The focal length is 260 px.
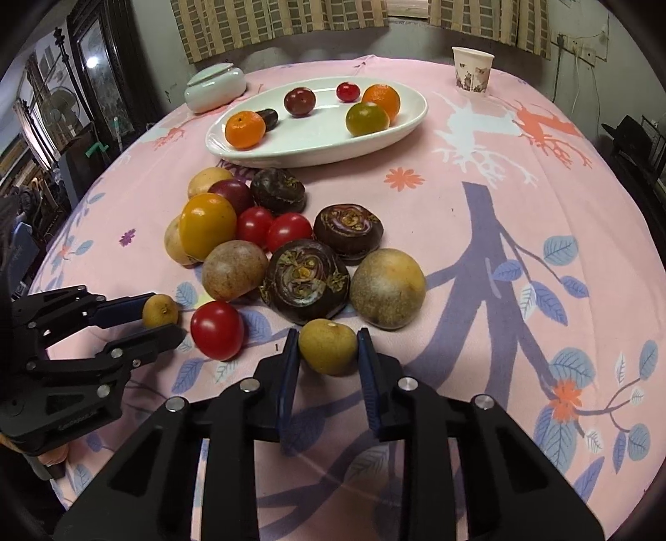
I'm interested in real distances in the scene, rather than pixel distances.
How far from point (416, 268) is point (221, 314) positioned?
0.339ft

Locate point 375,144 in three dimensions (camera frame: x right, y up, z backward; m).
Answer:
(0.037, 0.103, -0.187)

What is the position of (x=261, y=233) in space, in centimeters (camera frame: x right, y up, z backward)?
(-4.5, 2.5, -16.1)

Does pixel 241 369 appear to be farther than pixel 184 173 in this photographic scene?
No

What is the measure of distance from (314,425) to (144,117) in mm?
1640

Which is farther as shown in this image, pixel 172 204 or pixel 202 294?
pixel 172 204

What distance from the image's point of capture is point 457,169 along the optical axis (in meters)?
0.196

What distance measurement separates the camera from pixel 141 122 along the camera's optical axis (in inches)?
38.00

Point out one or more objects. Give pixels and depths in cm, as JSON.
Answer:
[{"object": "dark wrinkled fruit", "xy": [306, 281], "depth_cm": 12.8}, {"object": "dull tan round fruit", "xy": [387, 289], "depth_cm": 11.8}]

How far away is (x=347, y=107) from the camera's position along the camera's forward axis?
0.946ft

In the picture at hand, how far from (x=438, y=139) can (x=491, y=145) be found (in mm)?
62

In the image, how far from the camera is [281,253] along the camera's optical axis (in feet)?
0.446

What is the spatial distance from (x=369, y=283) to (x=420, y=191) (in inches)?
4.23

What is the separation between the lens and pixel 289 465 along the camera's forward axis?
0.320ft

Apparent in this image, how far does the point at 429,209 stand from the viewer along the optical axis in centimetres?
17.4

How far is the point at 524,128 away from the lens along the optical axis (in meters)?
0.221

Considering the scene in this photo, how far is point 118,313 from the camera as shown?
5.19 inches

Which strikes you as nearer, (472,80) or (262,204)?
(262,204)
